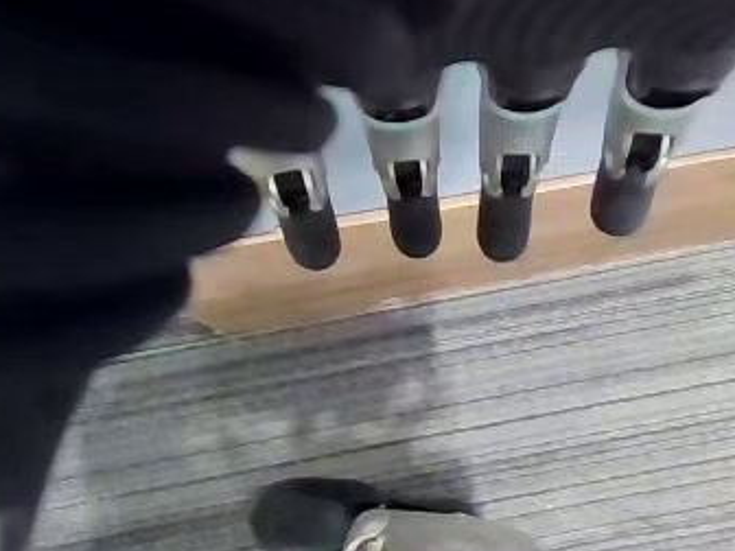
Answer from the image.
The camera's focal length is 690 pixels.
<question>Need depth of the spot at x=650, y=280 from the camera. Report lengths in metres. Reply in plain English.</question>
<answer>Measured from the camera, the spot at x=650, y=280 is 0.609 metres away.</answer>
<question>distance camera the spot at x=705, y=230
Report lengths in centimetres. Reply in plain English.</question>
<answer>The spot at x=705, y=230 is at a depth of 57.5 centimetres.</answer>
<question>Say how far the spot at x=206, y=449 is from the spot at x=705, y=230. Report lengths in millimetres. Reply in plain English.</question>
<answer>distance from the spot at x=206, y=449 to the spot at x=705, y=230 is roughly 457 millimetres</answer>
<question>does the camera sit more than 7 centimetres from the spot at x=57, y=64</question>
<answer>no</answer>
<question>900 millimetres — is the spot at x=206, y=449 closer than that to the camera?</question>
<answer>yes</answer>
